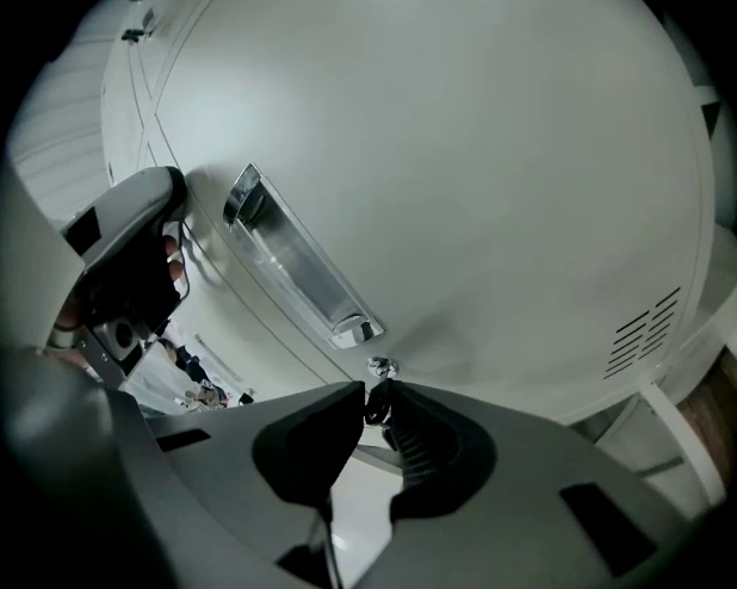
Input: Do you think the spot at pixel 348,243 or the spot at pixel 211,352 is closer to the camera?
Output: The spot at pixel 348,243.
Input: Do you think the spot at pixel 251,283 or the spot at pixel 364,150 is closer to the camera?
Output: The spot at pixel 364,150.
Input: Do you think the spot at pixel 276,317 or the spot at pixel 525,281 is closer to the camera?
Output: The spot at pixel 525,281.
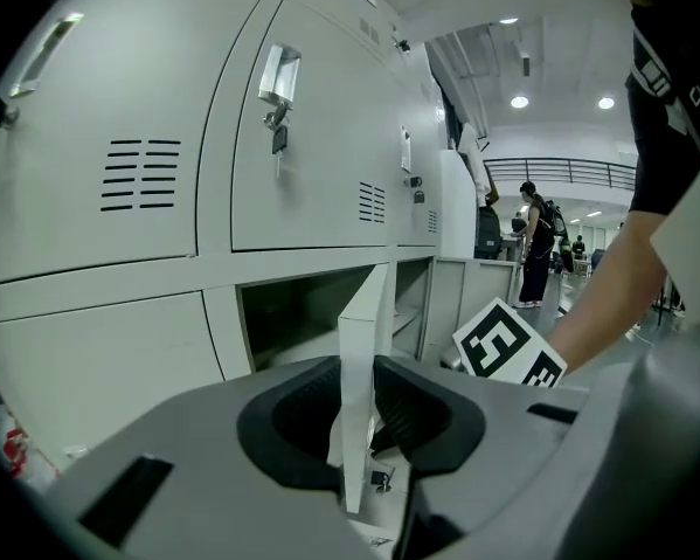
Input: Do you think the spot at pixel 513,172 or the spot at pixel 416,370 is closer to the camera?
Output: The spot at pixel 416,370.
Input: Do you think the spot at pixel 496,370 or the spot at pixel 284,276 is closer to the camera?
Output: The spot at pixel 496,370.
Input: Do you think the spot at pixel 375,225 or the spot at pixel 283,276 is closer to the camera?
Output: The spot at pixel 283,276.
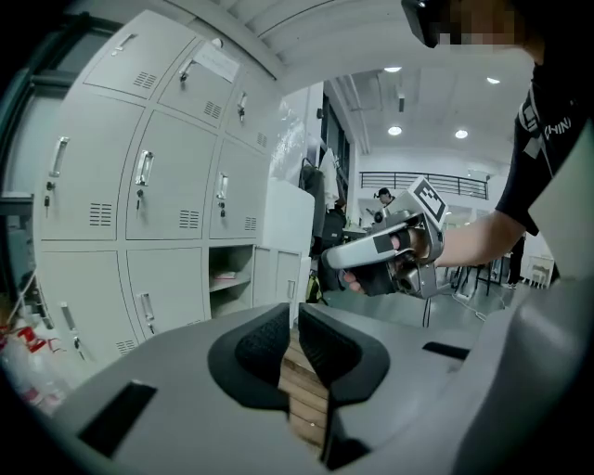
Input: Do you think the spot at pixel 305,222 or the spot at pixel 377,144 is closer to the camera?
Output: The spot at pixel 305,222.
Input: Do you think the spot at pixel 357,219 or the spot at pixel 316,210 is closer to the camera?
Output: The spot at pixel 316,210.
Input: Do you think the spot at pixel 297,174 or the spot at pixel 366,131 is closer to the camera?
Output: The spot at pixel 297,174.
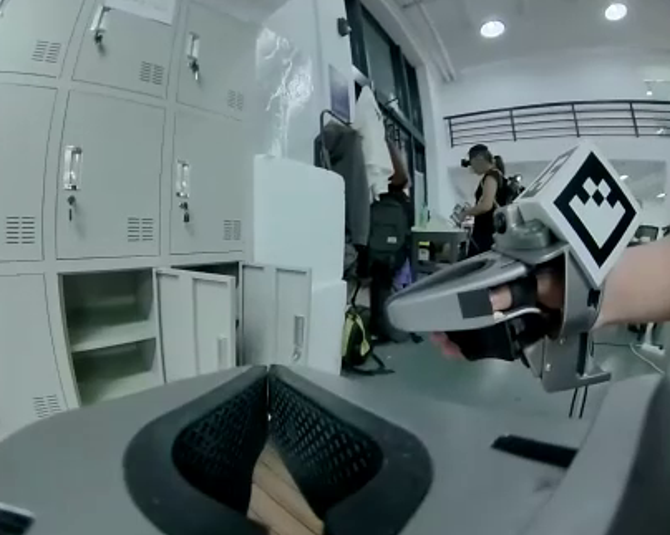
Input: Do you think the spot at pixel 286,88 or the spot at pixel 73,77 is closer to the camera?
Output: The spot at pixel 73,77.
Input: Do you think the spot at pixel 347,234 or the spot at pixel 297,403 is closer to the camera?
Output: The spot at pixel 297,403.
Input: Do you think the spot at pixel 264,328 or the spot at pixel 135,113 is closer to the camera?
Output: The spot at pixel 135,113.
